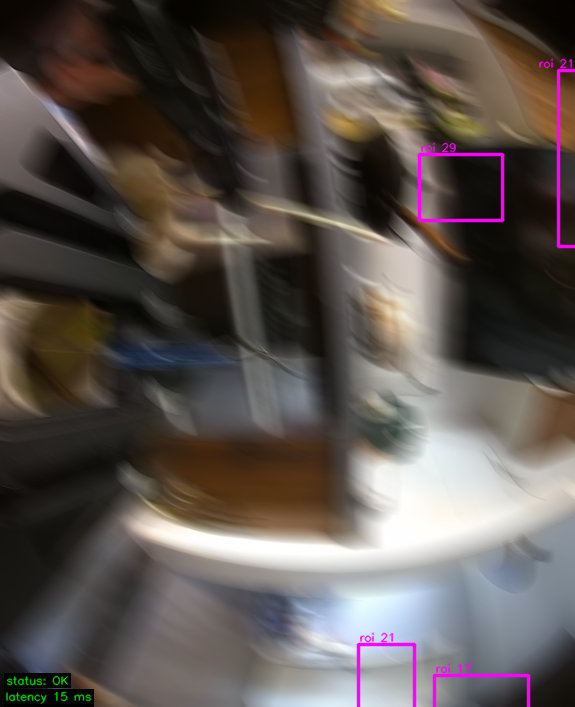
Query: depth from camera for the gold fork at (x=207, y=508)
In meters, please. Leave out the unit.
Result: 0.755
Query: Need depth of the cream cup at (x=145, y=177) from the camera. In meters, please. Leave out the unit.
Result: 0.131
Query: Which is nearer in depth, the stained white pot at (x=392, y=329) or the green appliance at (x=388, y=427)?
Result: stained white pot
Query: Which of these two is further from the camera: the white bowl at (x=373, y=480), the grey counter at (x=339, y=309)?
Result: white bowl
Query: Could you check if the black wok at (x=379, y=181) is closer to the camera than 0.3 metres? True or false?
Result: false
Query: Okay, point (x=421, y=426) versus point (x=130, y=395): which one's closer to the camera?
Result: point (x=130, y=395)
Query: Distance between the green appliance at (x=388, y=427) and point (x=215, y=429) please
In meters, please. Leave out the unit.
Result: 0.663
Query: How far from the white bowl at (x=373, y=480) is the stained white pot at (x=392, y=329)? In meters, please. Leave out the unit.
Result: 0.449
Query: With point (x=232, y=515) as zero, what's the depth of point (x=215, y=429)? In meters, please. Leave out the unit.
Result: -0.132
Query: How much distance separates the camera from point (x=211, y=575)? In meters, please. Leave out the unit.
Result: 0.780
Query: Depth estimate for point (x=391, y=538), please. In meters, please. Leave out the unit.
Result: 0.660
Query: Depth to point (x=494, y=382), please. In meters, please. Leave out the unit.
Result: 1.018
